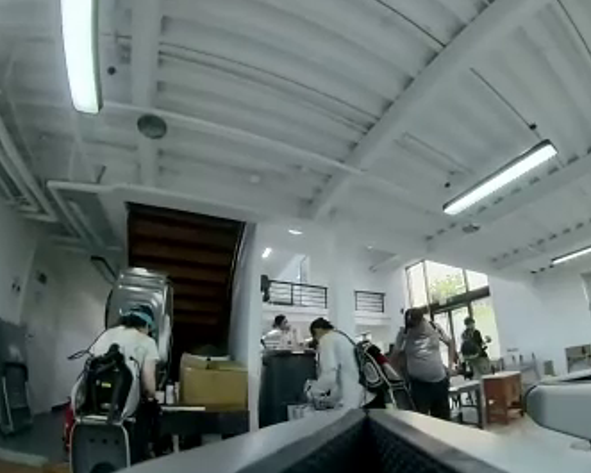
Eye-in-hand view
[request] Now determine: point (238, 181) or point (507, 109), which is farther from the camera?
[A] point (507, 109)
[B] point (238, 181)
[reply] B
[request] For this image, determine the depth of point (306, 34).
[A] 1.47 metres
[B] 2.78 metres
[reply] A
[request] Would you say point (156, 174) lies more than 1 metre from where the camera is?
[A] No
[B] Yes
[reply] B
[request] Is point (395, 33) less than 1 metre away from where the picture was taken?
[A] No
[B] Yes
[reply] A
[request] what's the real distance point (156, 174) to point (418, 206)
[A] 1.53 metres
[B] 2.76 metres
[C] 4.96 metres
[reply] B
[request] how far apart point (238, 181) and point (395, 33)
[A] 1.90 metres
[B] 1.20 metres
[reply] A
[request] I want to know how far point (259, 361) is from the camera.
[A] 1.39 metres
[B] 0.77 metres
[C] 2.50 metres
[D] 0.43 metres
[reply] C
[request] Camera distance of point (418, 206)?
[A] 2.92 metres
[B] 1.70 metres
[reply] A
